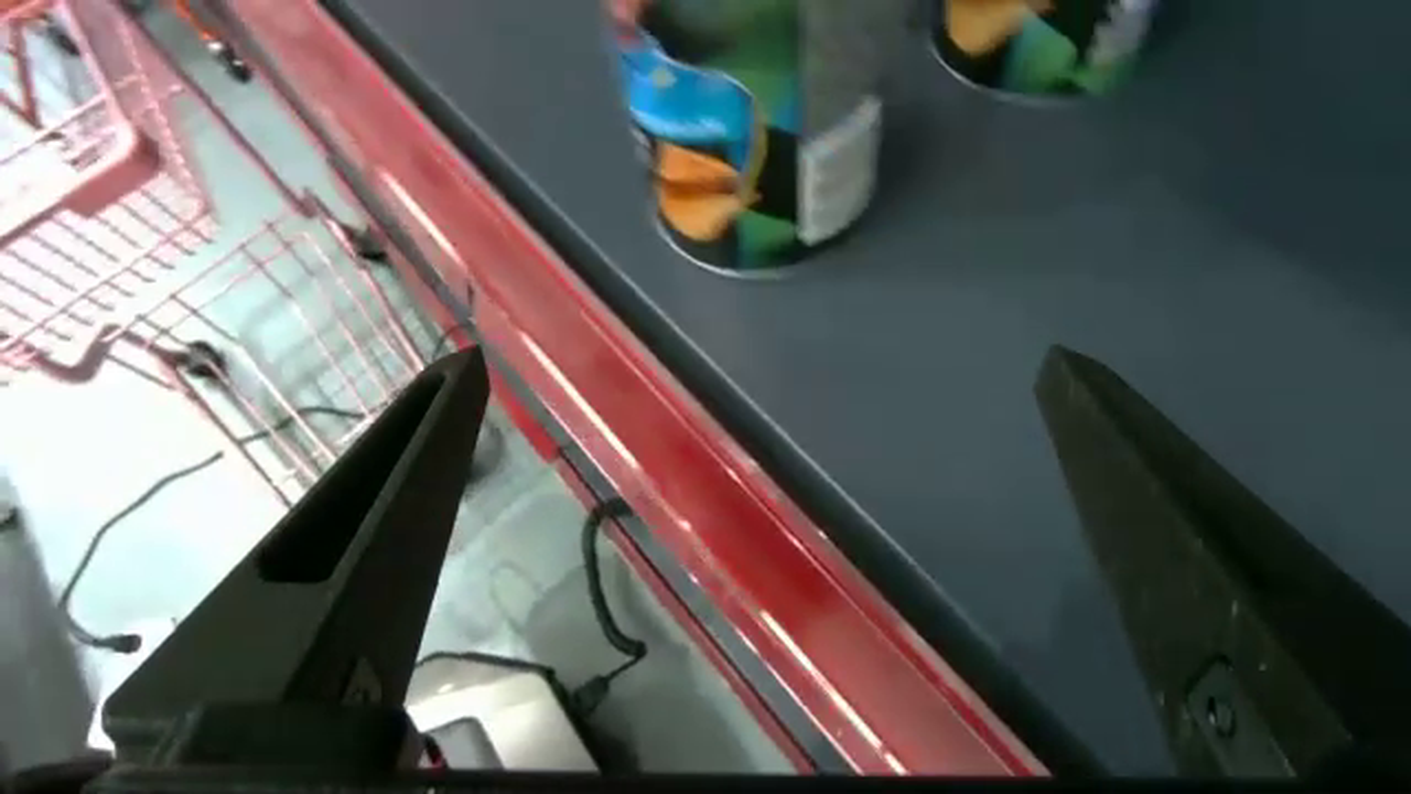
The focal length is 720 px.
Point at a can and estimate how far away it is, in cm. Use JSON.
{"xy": [752, 73], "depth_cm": 13.8}
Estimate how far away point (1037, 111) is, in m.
0.217
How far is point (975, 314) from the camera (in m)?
0.189
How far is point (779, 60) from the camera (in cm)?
13.7
